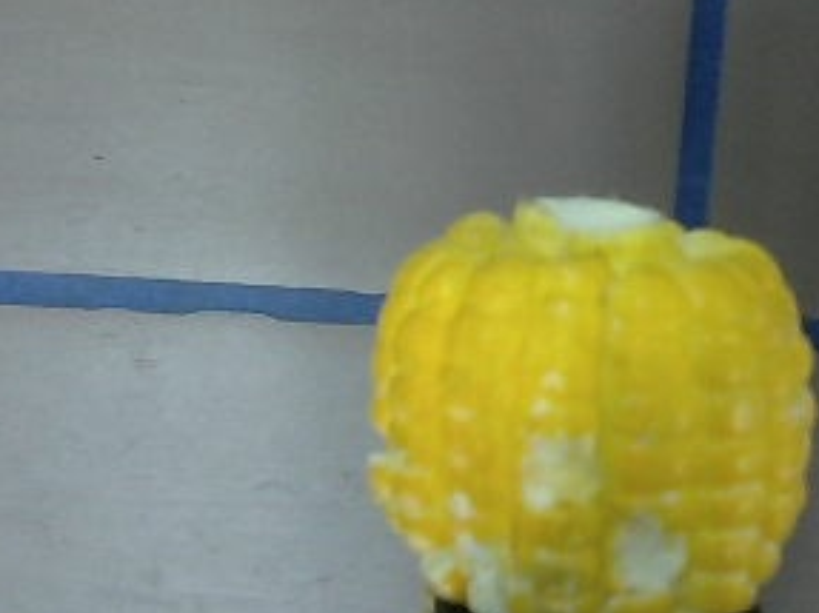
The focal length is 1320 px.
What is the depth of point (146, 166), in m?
0.382
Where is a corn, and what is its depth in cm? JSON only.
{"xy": [594, 400], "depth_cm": 12.5}
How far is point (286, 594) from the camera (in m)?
0.396
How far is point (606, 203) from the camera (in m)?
0.148
